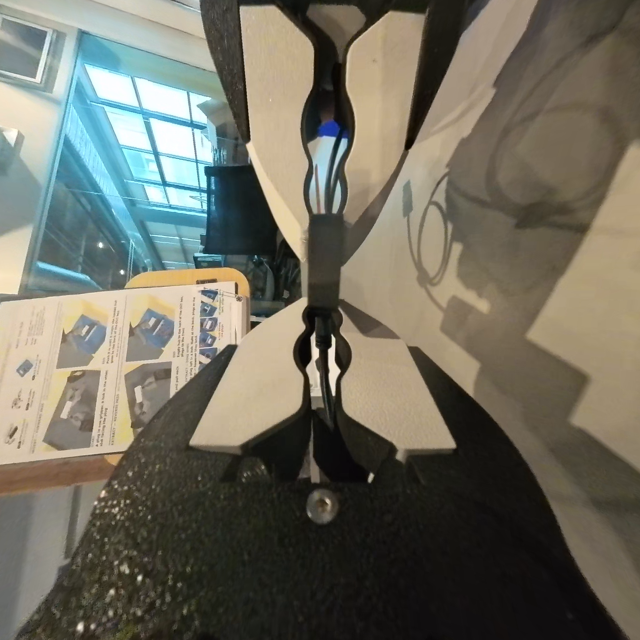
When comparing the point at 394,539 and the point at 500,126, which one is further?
the point at 500,126

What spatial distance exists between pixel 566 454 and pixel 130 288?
62.4cm

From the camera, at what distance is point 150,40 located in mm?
2971

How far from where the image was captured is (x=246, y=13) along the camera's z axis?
0.095 meters

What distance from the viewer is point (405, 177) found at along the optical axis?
30.1 cm

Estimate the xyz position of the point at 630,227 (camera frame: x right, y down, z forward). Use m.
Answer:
(0.153, -0.046, 0.133)

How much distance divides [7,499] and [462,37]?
450.6 cm

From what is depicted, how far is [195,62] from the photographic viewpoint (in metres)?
3.152

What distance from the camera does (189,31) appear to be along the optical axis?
308.4cm

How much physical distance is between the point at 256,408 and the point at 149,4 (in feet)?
15.578

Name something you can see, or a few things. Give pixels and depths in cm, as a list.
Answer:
- worktop [450,180]: 24.1 cm
- instruction sheet [104,363]: 46.2 cm
- plug [323,263]: 8.8 cm

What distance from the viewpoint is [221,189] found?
1.274 metres

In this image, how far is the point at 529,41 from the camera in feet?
0.588

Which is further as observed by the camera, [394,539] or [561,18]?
[561,18]

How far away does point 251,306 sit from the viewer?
13.097ft

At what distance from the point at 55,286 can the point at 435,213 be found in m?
3.809

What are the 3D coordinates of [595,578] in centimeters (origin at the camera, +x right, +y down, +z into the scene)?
(14.6, 13.7, 14.2)
